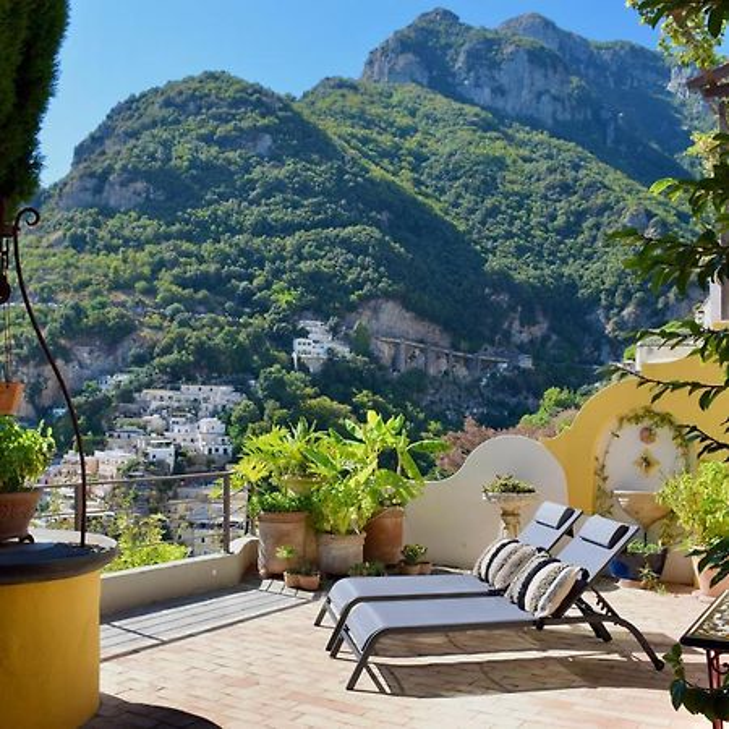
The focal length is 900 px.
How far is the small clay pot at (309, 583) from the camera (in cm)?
742.2
